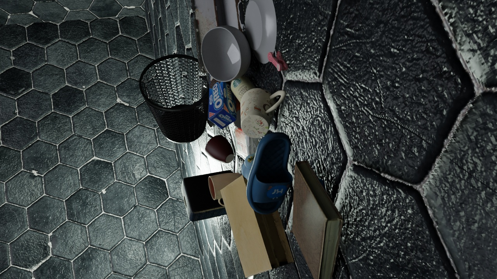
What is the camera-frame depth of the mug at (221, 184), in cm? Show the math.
Edge pixels: (208, 176), (240, 176)
Physical span across the view ≈ 10.6 cm
Apparent span = 240 - 208 = 32 px
Focal length ≈ 360 px
Distance from the camera = focal length × physical span / apparent span = 360 × 10.6 / 32 = 119.2 cm
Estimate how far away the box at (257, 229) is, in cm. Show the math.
Edge pixels: (240, 176), (270, 269)
Physical span across the view ≈ 26.1 cm
Apparent span = √((270 - 240)² + (269 - 176)²) = 98 px
Distance from the camera = focal length × physical span / apparent span = 360 × 26.1 / 98 = 95.9 cm
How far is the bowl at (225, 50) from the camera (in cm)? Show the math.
Edge pixels: (225, 25), (225, 82)
Physical span across the view ≈ 13.9 cm
Apparent span = 82 - 25 = 57 px
Distance from the camera = focal length × physical span / apparent span = 360 × 13.9 / 57 = 87.8 cm
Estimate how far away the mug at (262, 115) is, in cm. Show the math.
Edge pixels: (259, 88), (259, 138)
Physical span across the view ≈ 10.8 cm
Apparent span = 138 - 88 = 50 px
Distance from the camera = focal length × physical span / apparent span = 360 × 10.8 / 50 = 77.8 cm
